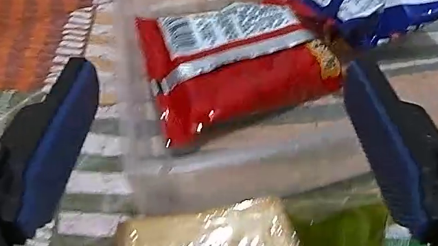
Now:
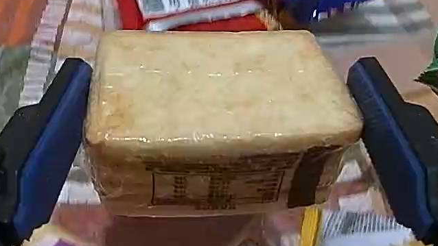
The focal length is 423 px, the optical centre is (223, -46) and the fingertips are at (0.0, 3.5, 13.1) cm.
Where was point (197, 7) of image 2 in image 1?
[235, 40]
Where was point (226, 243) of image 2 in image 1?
out of view
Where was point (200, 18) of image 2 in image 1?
[239, 55]
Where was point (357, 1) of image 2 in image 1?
[422, 22]
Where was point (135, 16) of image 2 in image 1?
[162, 58]
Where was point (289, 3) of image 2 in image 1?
[344, 29]
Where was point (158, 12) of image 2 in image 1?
[189, 50]
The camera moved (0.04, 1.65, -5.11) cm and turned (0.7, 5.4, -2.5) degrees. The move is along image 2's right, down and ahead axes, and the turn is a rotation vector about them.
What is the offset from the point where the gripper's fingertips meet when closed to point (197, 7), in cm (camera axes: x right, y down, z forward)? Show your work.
Match in image 1: (235, 40)
Lens distortion: small
Corrected for the turn = (235, 40) rotated by (-0.7, -5.4, 2.5) degrees = (191, 45)
Disparity in y = 45 - 7 = 38 px
Pixels from centre = 45 - (-46) = 91 px
Depth = (focal length × move down - pixels from centre × move ahead) / disparity = (423 × 1.65 - 91 × (-5.11)) / 38 = (697.95 - (-465.01)) / 38 = 1162.96 / 38 = 30.6 cm
Right of the camera = (x - centre x) × depth / focal length = (197 - 223) × 30.6 / 423 = -1.9 cm
Down from the camera = (y - centre y) × depth / focal length = (7 - (-46)) × 30.6 / 423 = 3.8 cm
Offset = (right, down, depth) - fingertips = (-1.9, 3.8, 30.6) - (0.0, 3.5, 13.1) = (-1.9, 0.3, 17.5) cm
Would closing now pinch that exact spot? no
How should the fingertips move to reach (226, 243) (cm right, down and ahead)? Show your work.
Match in image 1: out of view, so can't triangulate
Depth by eye ≈ 17.9 cm
Right of the camera ≈ 0.2 cm
Down from the camera ≈ 14.8 cm
Offset = (right, down, depth) - fingertips = (0.2, 14.8, 17.9) - (0.0, 3.5, 13.1) = (0.2, 11.3, 4.8) cm
Would closing now pinch that exact spot? no
